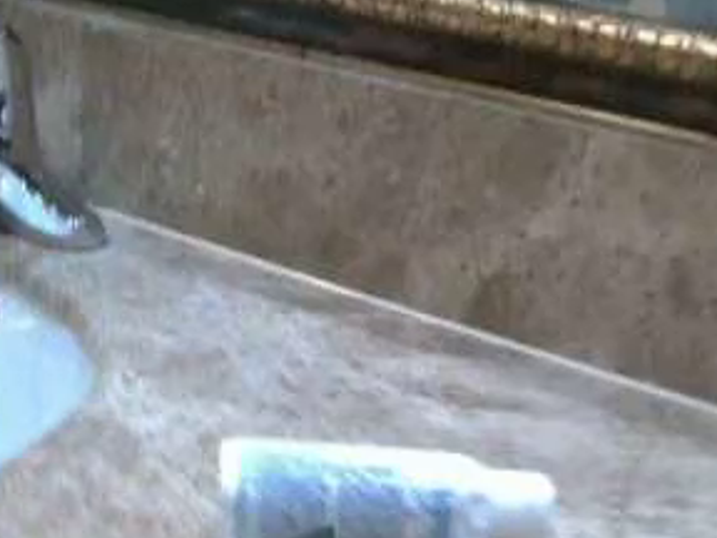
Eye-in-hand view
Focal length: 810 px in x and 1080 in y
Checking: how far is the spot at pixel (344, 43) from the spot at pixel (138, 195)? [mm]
217 millimetres.
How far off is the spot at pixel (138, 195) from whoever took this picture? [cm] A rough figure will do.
71 centimetres.
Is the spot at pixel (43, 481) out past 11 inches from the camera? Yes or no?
Yes.
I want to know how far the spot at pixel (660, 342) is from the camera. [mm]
511 millimetres.
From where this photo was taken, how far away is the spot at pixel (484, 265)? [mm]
564 millimetres.
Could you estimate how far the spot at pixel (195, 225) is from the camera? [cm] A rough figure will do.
68 centimetres.
